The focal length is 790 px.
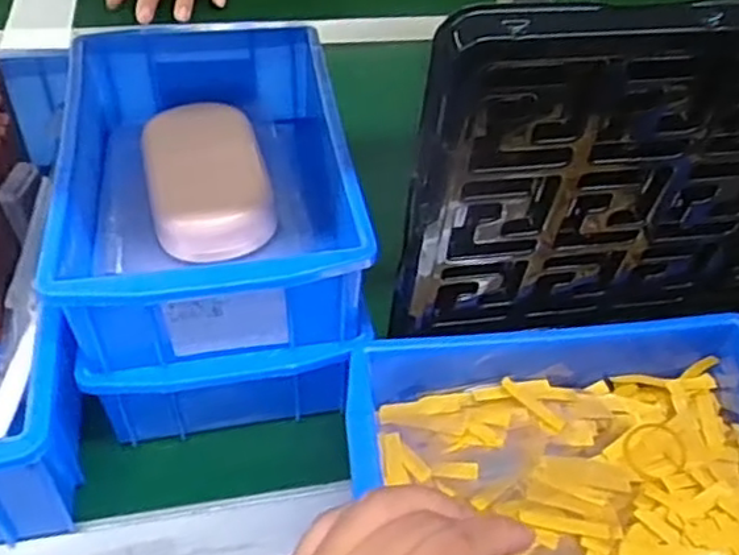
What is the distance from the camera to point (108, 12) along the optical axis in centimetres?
67.5

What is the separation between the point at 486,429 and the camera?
36.5 cm

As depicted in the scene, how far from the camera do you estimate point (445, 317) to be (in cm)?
36.3

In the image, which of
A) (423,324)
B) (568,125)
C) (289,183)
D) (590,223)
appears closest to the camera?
(568,125)

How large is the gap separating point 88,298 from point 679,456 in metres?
0.27

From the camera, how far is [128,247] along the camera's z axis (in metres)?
0.39

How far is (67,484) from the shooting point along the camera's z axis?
371 mm

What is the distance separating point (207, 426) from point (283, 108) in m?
0.19

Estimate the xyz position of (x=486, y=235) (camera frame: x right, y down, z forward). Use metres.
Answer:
(0.047, -0.017, 0.312)

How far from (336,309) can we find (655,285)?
150 mm

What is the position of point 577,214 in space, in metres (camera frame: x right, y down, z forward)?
(0.084, -0.025, 0.312)

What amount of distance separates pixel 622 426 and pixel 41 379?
10.13 inches

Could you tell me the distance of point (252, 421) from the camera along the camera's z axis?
402 millimetres

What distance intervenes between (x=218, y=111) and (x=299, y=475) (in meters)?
0.20

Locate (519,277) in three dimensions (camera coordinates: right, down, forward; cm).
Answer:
(6.6, 0.0, 34.3)

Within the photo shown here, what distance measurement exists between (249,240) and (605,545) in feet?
0.69

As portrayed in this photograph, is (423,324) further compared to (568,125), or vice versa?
(423,324)

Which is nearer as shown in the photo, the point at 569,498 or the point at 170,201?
the point at 569,498

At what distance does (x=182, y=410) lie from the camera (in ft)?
1.28

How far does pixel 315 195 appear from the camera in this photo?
1.401 ft

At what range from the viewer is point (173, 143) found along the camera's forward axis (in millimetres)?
410

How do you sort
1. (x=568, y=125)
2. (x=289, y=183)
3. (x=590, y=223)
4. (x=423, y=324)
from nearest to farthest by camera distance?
(x=568, y=125) → (x=590, y=223) → (x=423, y=324) → (x=289, y=183)

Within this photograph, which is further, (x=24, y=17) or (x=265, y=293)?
(x=24, y=17)
